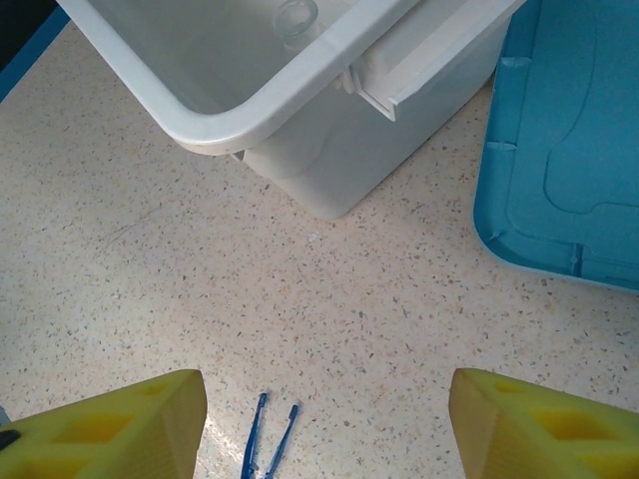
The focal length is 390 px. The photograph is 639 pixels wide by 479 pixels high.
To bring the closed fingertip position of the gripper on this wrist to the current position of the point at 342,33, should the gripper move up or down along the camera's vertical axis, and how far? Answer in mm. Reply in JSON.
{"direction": "up", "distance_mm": 112}

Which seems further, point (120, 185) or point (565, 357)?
point (120, 185)

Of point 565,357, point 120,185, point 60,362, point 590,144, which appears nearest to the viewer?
point 565,357

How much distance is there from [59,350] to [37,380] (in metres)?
0.031

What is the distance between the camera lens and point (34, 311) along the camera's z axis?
367 millimetres

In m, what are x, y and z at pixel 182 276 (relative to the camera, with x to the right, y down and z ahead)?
(-0.119, 0.029, 0.334)

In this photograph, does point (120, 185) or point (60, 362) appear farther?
point (120, 185)

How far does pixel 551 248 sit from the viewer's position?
0.839 ft

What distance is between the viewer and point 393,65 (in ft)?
0.536

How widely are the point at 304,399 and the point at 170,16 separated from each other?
0.433m

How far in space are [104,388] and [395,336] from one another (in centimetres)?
24.4

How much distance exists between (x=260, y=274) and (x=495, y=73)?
0.238 m

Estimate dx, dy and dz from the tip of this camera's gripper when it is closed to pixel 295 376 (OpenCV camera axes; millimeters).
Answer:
(-20, 62, 190)

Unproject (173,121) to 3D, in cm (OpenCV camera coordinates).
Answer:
(-5.8, -4.8, 15.3)

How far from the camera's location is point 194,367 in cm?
30.6

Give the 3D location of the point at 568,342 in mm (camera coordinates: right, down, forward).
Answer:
(155, 62, 242)

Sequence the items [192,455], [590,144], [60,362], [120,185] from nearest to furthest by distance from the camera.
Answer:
[192,455]
[590,144]
[60,362]
[120,185]

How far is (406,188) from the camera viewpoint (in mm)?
301

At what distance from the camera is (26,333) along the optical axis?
1.188 feet

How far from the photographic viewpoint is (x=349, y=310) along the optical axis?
0.286 meters

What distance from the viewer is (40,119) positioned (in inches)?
17.79

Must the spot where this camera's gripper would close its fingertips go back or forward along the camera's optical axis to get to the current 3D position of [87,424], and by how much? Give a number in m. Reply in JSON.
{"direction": "back", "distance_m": 0.022}

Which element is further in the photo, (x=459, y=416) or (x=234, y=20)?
(x=234, y=20)

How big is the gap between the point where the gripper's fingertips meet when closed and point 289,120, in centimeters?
11.2

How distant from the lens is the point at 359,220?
30.4 centimetres

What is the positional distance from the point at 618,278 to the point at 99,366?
39.2 cm

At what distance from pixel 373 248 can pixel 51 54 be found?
0.485 m
